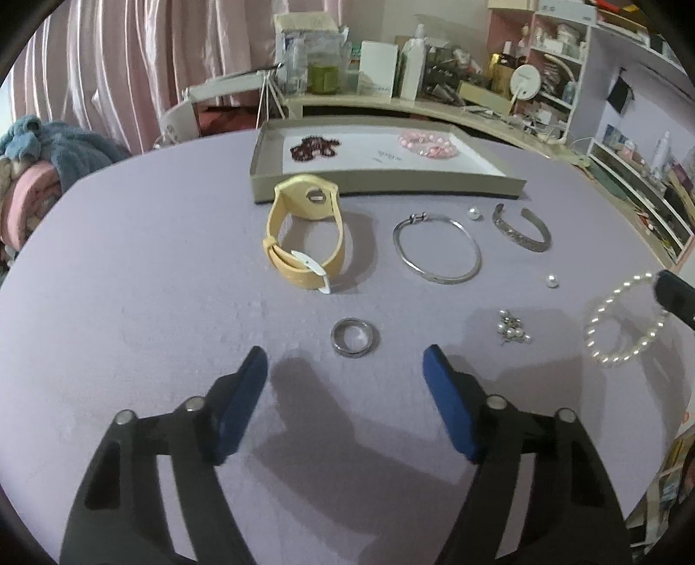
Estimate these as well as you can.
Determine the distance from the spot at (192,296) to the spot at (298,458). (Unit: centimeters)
That's roughly 11.6 centimeters.

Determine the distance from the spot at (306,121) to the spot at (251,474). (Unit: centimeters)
That's roughly 39.6 centimeters.

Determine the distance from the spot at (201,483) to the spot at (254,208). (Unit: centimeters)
That's roughly 21.0 centimeters.

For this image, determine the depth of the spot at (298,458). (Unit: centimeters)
Around 9.8 centimeters.

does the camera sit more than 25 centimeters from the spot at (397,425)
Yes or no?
No.

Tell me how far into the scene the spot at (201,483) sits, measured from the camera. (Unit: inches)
Close to 1.6 inches.

